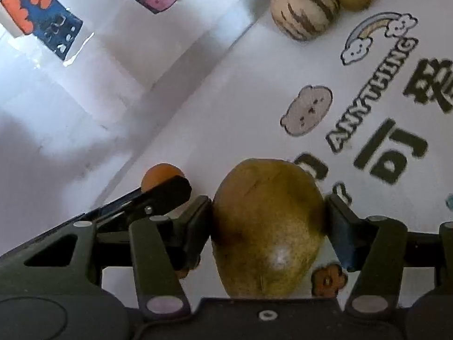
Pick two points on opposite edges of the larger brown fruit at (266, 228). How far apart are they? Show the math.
True size ≈ 4.0 cm
Edge pixels: (213, 228), (324, 228)
Size in the image = 324 - 213 = 111 px
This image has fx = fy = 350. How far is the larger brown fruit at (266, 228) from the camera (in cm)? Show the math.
Distance = focal length · true size / size in the image = 350 · 4.0 / 111 = 12.6 cm
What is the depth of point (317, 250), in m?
0.12
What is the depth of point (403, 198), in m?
0.15
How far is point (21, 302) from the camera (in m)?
0.05
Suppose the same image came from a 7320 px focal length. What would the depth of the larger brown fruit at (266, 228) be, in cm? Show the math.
Distance = focal length · true size / size in the image = 7320 · 4.0 / 111 = 263.8 cm
